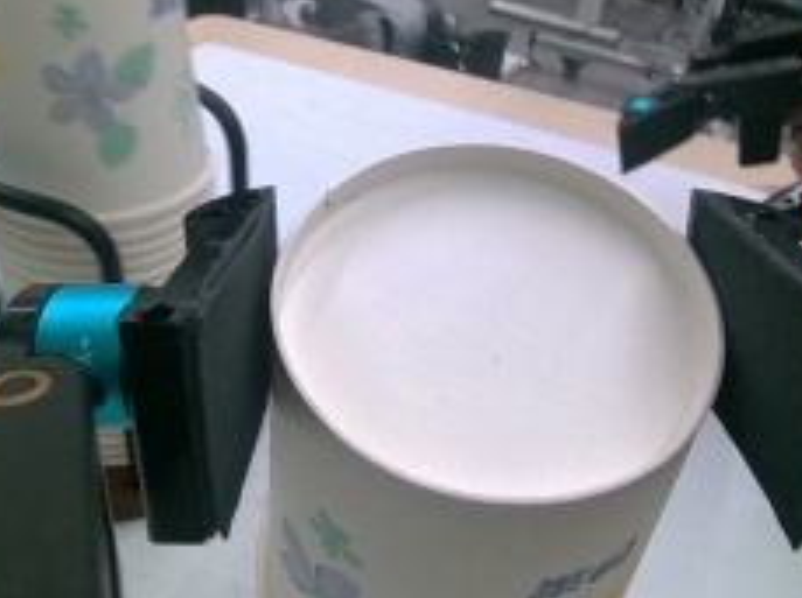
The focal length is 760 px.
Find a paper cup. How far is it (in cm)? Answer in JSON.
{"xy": [485, 396], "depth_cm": 8.3}
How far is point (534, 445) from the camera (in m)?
0.079
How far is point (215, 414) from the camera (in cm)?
7.8
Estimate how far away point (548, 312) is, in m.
0.091
